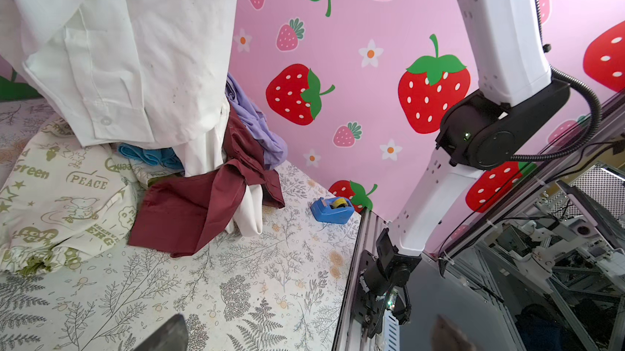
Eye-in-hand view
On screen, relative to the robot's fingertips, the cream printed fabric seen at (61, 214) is higher.
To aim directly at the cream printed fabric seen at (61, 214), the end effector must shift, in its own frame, down.
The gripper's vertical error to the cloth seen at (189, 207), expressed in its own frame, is 13.9 centimetres down.
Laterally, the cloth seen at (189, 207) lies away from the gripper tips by 20.8 centimetres left.
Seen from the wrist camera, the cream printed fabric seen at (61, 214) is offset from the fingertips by 33.3 centimetres left.
